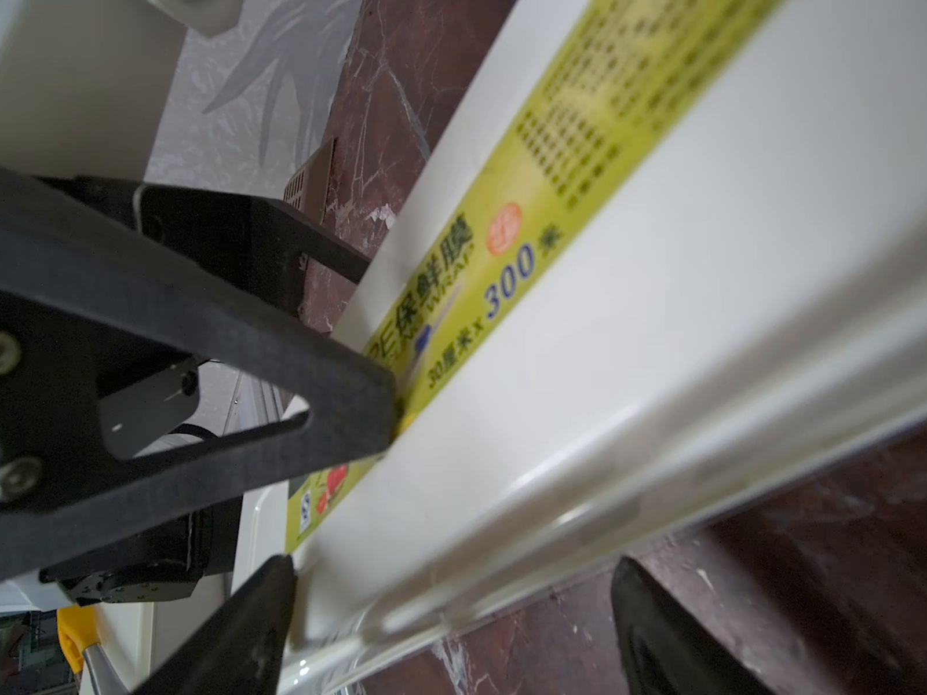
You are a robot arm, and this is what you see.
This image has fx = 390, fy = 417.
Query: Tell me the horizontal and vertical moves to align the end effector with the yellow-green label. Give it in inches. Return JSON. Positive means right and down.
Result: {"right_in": 0.9, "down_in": -3.8}
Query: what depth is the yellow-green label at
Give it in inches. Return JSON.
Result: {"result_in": 1.9}
